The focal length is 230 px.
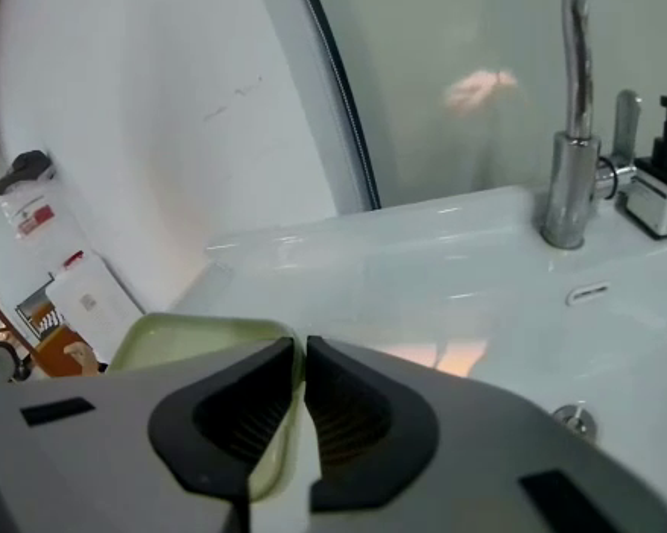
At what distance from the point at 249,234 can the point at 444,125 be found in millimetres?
370

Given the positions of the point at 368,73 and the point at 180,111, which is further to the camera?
the point at 368,73

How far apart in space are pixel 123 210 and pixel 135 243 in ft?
0.383

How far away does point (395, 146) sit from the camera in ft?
1.173

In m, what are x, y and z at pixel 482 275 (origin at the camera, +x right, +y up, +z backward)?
(0.149, -0.013, -0.215)

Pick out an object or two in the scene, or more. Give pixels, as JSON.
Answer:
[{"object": "small soap dispenser", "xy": [663, 179]}]

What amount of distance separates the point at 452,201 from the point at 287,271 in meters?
0.239

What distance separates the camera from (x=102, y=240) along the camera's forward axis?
2.035 ft

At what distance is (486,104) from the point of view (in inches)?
10.84

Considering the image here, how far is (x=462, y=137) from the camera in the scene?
1.047 feet

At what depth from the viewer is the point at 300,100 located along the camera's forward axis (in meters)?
0.216

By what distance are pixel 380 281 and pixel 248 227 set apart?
9.17 inches

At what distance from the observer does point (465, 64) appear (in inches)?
9.68

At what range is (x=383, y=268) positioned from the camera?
271 millimetres

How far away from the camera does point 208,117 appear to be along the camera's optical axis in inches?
9.79

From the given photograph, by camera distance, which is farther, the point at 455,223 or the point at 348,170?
the point at 348,170

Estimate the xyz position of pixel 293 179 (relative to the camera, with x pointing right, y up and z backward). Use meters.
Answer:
(-0.051, 0.114, -0.284)

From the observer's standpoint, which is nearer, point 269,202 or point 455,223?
point 455,223
